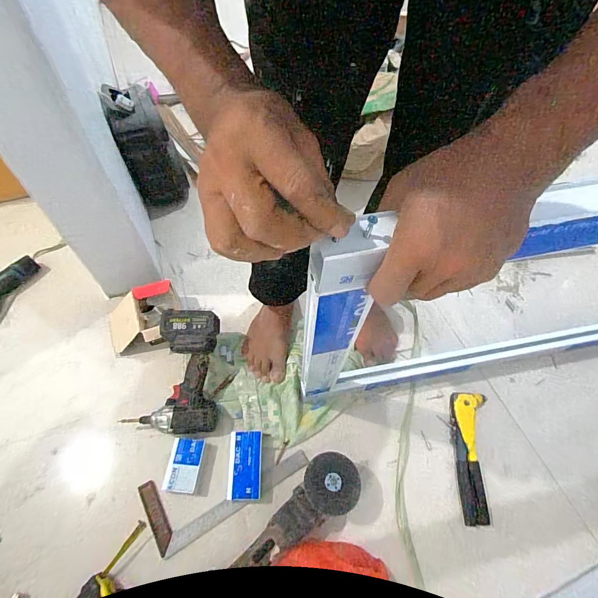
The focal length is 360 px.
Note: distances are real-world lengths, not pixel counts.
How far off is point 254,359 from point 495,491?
0.549 metres

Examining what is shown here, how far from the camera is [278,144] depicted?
214 millimetres

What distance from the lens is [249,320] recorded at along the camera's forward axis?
90.6cm

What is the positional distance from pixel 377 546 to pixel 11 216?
1.322 m

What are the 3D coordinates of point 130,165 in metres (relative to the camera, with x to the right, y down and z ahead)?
(-0.442, -0.350, 0.933)

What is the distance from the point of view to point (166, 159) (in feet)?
3.212

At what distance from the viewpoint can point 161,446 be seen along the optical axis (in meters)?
0.726

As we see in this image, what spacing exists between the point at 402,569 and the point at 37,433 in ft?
2.500

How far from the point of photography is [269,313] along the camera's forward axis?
32.87 inches

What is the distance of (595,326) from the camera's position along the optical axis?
36.87 inches

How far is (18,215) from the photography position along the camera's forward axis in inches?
43.63

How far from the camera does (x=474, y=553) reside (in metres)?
0.641

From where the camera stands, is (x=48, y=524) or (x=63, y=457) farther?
(x=63, y=457)

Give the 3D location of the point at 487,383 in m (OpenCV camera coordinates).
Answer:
(0.429, 0.193, 0.814)

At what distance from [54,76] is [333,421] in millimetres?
771

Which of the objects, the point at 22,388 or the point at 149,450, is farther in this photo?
the point at 22,388

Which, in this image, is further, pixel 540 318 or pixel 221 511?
pixel 540 318

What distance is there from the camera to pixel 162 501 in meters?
0.675

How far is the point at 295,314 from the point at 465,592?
0.607 m

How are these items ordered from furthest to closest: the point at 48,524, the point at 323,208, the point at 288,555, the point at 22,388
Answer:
the point at 22,388
the point at 48,524
the point at 288,555
the point at 323,208

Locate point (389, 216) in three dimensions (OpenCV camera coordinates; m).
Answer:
(0.072, -0.066, 0.284)

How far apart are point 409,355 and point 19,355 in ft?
3.028

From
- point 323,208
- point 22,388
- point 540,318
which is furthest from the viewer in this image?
point 540,318
